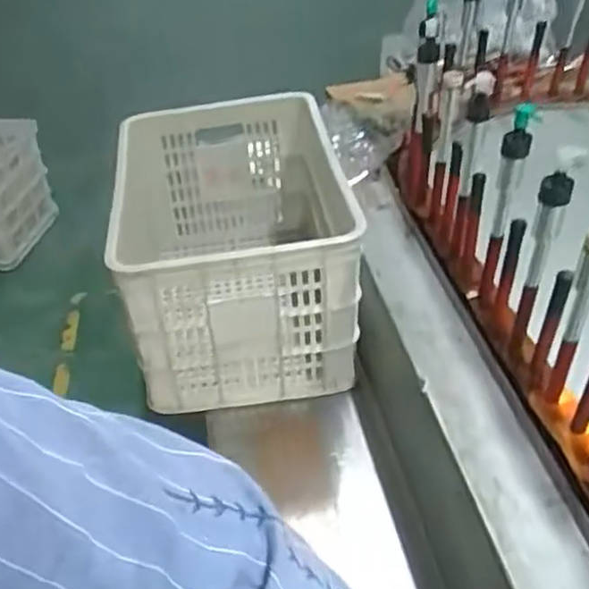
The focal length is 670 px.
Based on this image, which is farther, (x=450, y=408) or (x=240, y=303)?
(x=240, y=303)

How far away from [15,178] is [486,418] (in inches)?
90.05

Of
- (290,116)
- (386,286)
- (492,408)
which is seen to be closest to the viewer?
(492,408)

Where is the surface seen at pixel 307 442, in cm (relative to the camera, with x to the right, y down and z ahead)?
(1.8, 22.9, 101.7)

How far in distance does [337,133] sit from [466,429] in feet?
2.623

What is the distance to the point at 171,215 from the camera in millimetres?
1474

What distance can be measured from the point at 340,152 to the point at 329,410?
0.542 meters

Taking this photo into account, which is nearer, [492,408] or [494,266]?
[492,408]

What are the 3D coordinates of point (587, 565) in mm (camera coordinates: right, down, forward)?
(281, 263, 651)

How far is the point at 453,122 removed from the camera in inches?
40.08

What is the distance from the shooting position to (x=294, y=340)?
1016 mm

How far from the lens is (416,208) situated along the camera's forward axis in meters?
1.116

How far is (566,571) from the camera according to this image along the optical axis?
0.642 metres

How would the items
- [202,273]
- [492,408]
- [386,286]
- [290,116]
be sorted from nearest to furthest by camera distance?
[492,408] → [202,273] → [386,286] → [290,116]

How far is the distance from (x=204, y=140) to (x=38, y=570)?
124.8 cm

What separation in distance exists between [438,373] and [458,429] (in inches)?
3.51

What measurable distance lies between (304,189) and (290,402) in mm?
541

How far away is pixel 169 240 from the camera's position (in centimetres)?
149.7

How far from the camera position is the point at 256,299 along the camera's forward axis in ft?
3.108

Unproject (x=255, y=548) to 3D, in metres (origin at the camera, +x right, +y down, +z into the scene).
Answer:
(-0.019, 0.120, 0.304)

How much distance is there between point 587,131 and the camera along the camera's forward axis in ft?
4.389

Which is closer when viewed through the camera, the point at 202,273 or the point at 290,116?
the point at 202,273

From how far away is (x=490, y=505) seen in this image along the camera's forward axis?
2.220ft
